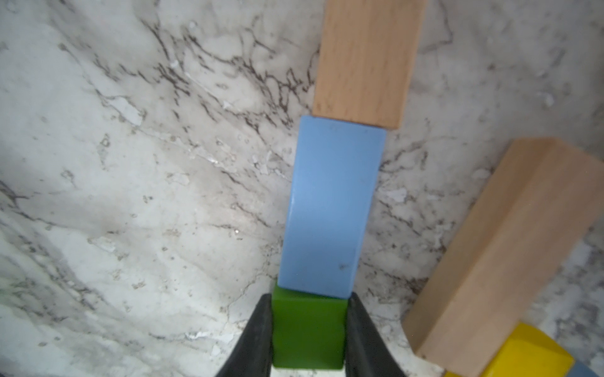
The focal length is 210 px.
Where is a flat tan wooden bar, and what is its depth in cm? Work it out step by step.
Position in the image: (362, 62)
Endpoints: (320, 50), (413, 65)
Size in pixels = sqrt((413 - 320)**2 + (65 - 50)**2) = 94 px
Actual size ~ 2.9 cm
Depth = focal length * actual size / size in pixels = 210 * 2.9 / 94 = 6.5 cm
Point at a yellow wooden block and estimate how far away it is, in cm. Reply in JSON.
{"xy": [529, 356], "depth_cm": 8.5}
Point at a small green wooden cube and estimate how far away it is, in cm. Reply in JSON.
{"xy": [308, 333], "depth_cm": 8.3}
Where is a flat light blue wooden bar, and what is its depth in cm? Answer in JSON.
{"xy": [329, 209], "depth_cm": 7.5}
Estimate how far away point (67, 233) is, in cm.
9.7
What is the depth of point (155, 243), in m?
0.10
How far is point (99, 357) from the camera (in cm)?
11.1
